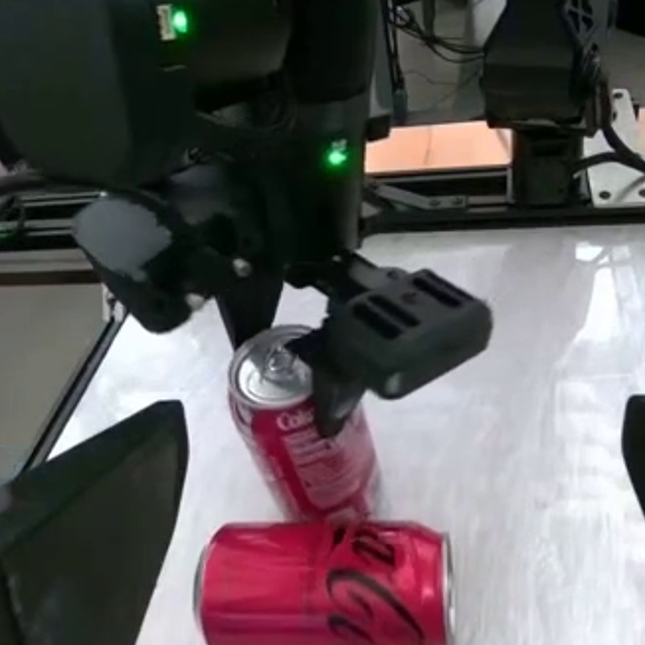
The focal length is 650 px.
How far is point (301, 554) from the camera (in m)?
0.31
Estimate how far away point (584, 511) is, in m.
0.36
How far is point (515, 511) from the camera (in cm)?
37.2
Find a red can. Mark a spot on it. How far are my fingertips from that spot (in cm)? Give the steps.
Where the fingertips would meet: pixel (405, 440), depth: about 10.9 cm
Red can: pixel (313, 588), depth: about 29.7 cm
Forward = object depth - fingertip depth = 29.7 - 10.9 = 18.8 cm
Right of the fingertips: about -2.4 cm
Down from the fingertips: about 10.0 cm
Straight-line distance = sqrt(forward^2 + right^2 + down^2) = sqrt(18.8^2 + (-2.4)^2 + 10.0^2) = 21.4 cm
